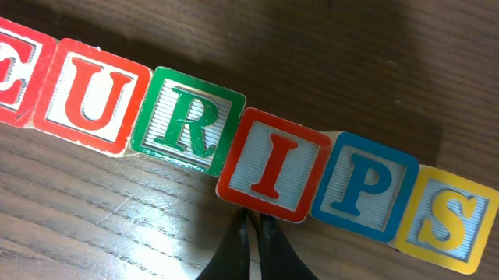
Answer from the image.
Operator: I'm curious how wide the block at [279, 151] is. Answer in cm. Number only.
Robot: 2.9
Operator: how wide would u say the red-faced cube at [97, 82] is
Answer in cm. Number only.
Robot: 2.9
